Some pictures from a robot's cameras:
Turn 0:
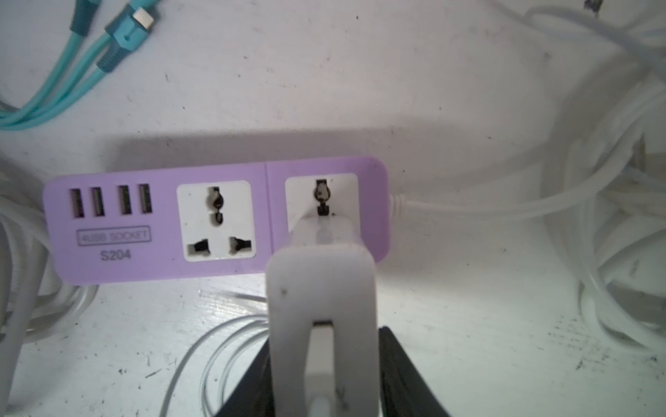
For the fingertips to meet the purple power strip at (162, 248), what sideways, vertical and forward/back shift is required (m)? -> 0.078 to the left, 0.021 up and 0.028 forward
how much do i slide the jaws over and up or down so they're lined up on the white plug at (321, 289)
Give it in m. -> 0.002 to the left and 0.043 up
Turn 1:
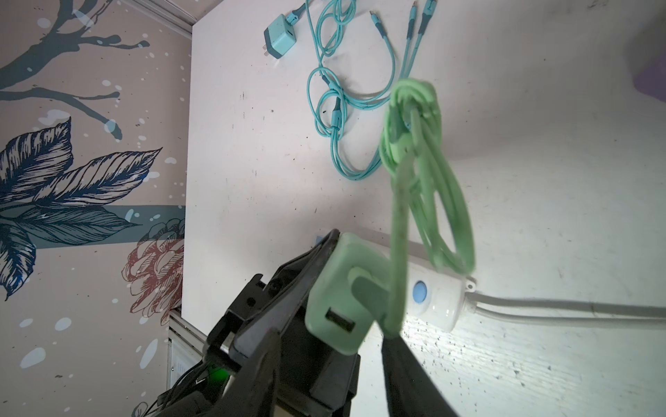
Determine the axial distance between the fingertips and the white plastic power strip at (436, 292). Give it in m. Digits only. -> 0.105
